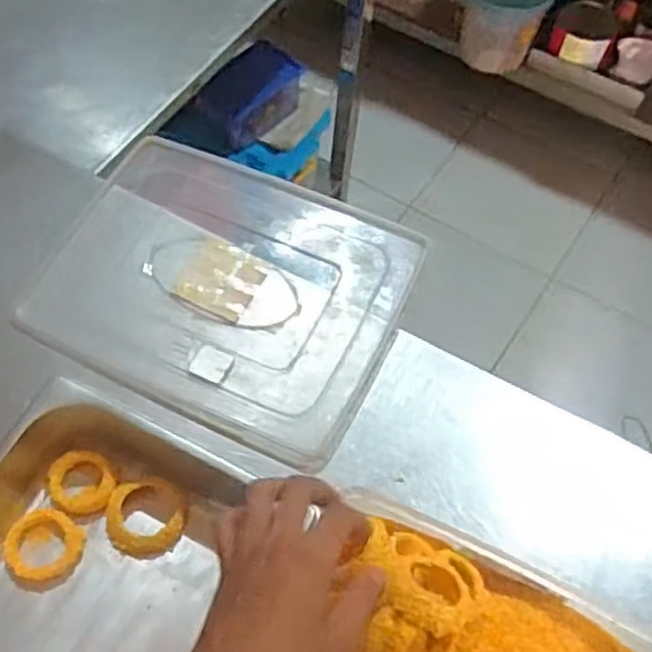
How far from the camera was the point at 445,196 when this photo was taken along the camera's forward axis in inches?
76.04

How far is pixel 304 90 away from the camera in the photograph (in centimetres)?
157.5

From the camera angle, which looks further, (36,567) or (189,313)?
(189,313)

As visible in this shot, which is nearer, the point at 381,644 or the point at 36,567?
the point at 381,644

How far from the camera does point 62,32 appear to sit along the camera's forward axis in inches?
43.98

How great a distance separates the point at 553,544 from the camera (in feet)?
2.096

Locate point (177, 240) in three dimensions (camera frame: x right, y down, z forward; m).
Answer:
(-0.161, -0.091, 0.783)

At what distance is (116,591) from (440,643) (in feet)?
0.884

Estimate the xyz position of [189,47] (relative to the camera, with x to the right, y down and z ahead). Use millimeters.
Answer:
(-208, -415, 1117)

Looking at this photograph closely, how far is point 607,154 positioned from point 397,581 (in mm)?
1829

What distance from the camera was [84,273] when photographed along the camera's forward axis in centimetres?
75.5

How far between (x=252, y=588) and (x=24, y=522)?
11.14 inches

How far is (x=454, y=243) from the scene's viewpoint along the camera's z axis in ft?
6.218

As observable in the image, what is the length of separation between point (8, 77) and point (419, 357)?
0.785 meters

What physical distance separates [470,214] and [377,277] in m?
1.211

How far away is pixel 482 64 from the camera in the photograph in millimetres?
1995

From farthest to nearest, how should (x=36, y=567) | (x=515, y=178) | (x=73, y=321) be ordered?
(x=515, y=178), (x=73, y=321), (x=36, y=567)

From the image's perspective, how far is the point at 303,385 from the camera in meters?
0.696

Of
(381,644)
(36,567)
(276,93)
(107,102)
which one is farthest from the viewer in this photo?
(276,93)

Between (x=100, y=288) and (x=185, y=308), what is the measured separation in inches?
3.73

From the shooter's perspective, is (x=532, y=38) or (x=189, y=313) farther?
(x=532, y=38)

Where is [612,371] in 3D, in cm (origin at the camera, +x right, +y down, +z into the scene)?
(62.5, 10.7, 168.2)

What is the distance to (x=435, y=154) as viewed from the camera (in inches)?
76.63
